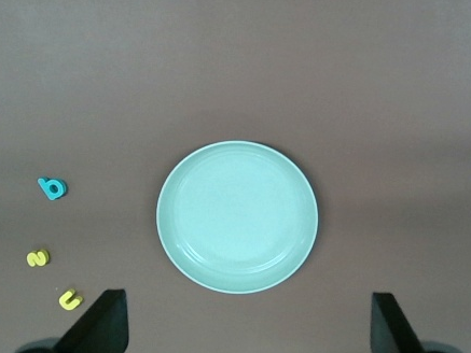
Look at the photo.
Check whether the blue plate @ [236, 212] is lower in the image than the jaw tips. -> no
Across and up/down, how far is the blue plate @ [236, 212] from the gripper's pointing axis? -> left by 4.2 cm; down by 6.3 cm
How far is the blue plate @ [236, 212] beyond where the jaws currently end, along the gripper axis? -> 36.5 cm
